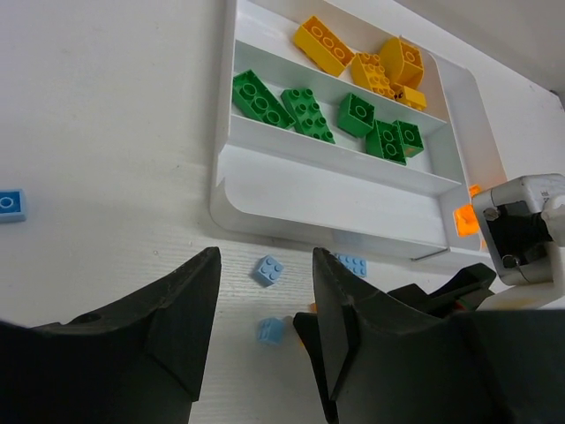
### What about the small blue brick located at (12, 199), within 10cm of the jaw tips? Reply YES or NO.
NO

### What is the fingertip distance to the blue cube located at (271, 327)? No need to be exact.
4in

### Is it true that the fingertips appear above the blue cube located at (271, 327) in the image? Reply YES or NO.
YES

